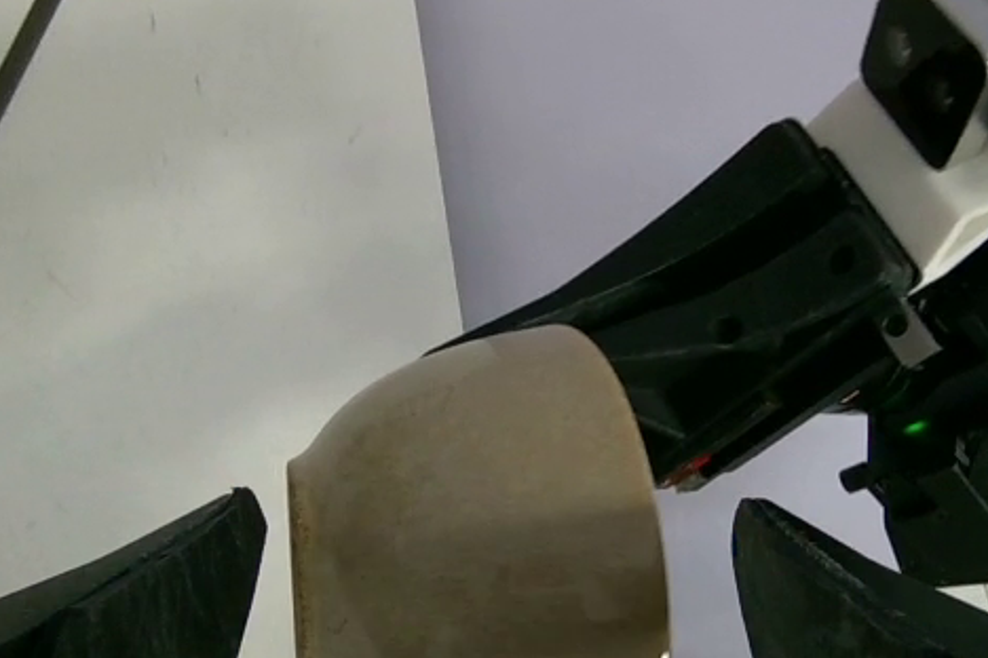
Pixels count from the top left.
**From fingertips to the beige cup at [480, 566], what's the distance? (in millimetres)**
11 millimetres

